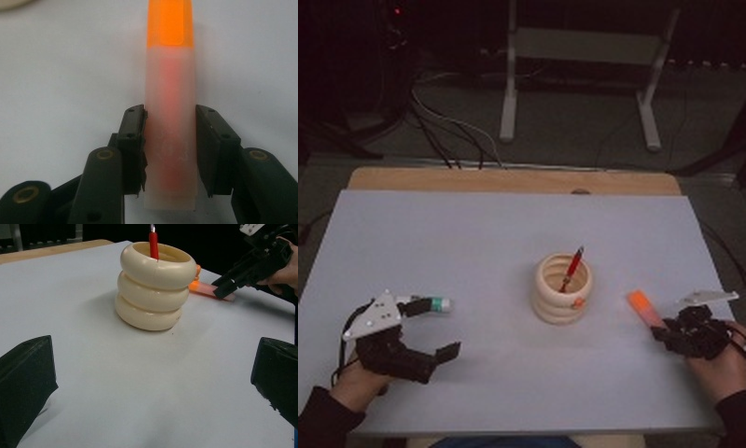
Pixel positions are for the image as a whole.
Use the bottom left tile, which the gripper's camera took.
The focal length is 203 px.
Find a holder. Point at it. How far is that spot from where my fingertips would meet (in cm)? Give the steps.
Where the fingertips would meet: pixel (151, 349), depth ≈ 11.4 cm
Holder: pixel (155, 289), depth ≈ 25.1 cm
Ahead = object depth - fingertip depth = 25.1 - 11.4 = 13.7 cm
Right of the fingertips ≈ 1.8 cm
Down from the fingertips ≈ -6.5 cm
Total distance = √(ahead² + right² + down²) = √(13.7² + 1.8² + (-6.5)²) = 15.3 cm
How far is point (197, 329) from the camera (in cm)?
32.3
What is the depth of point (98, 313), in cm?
30.7
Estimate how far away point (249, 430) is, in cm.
19.6
